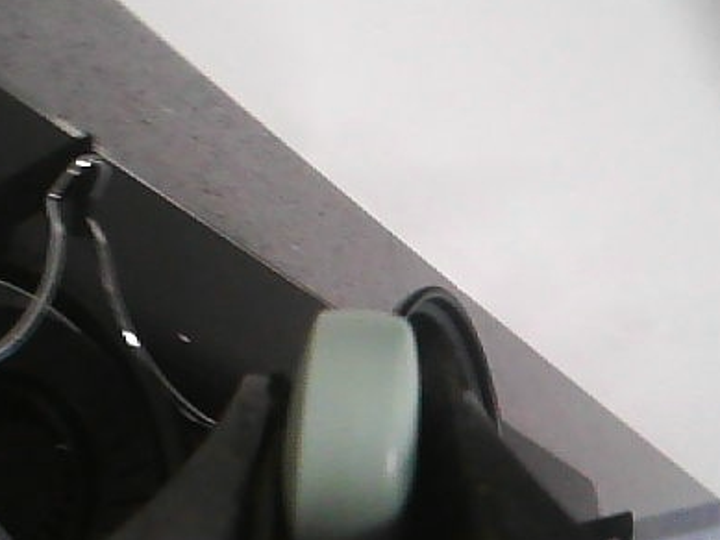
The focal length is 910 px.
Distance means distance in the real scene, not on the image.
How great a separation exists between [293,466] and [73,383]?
8.67 inches

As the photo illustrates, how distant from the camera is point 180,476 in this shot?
0.306ft

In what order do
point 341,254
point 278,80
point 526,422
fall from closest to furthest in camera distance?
point 278,80, point 341,254, point 526,422

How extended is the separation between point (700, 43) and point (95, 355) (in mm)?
368

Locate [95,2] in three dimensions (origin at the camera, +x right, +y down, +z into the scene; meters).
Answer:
(-0.130, -0.131, 0.445)

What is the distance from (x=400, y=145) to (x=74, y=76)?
0.21m

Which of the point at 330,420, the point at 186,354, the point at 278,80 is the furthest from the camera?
the point at 278,80

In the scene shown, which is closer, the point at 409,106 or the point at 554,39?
the point at 554,39

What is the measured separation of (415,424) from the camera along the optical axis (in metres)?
0.11

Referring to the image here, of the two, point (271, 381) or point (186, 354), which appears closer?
point (271, 381)

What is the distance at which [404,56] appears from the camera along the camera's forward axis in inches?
19.52

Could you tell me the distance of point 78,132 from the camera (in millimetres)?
403

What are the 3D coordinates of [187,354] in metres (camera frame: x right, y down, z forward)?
(-0.079, 0.039, 0.418)

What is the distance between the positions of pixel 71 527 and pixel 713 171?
46.7 centimetres

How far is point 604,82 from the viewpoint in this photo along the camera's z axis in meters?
0.52

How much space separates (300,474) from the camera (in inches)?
3.96

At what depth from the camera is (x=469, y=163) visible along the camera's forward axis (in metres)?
0.58

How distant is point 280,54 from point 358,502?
1.380 feet

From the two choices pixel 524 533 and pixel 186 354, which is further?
pixel 186 354

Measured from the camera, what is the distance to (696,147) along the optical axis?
57.3 cm

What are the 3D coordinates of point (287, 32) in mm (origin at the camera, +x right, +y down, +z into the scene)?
(-38, -127, 480)

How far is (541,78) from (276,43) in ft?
0.50

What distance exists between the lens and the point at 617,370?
847 millimetres
